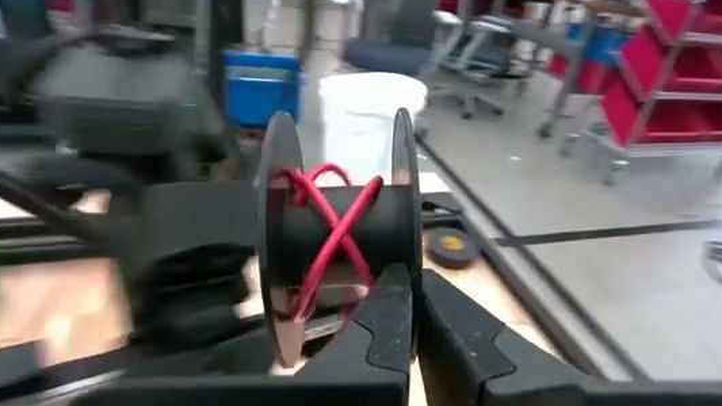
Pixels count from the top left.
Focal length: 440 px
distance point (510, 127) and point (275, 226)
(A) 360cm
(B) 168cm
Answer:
A
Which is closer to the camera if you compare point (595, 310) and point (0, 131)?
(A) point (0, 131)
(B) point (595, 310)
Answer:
B
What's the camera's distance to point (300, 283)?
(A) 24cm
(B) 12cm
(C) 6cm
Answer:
B
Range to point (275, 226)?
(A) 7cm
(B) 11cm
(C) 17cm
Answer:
B
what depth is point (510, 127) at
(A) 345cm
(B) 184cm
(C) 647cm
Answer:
A
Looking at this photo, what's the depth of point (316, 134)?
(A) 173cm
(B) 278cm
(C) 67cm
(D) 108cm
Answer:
B
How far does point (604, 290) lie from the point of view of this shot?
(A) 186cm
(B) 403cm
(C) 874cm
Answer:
A
